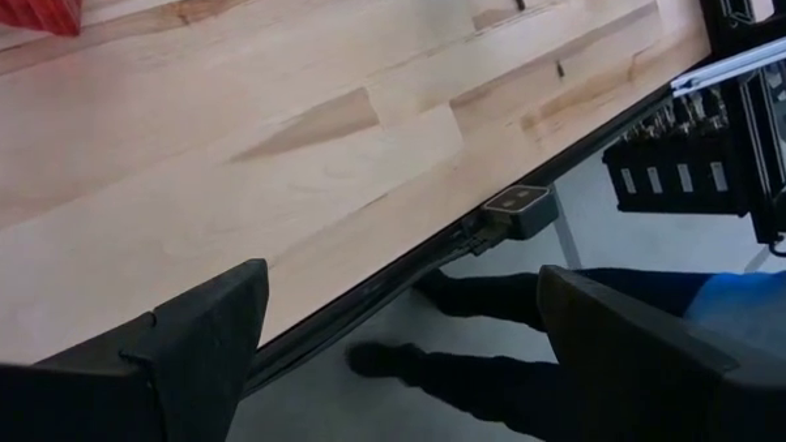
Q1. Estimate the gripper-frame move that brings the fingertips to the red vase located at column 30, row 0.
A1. Move the gripper 186 millimetres left, 84 millimetres up and 143 millimetres forward.

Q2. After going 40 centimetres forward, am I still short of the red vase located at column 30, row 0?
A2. no

